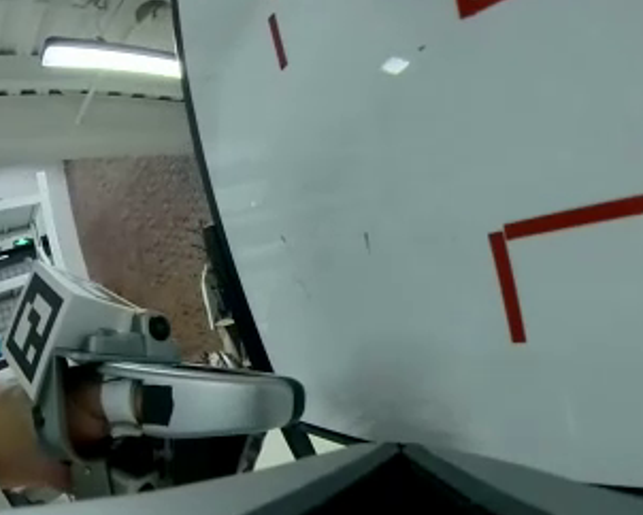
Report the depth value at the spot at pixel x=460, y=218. 20.3 cm.
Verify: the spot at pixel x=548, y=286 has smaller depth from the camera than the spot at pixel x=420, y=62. Yep.
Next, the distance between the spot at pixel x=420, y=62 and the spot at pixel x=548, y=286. 17.4 cm.
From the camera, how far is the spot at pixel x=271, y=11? 29.1 cm.
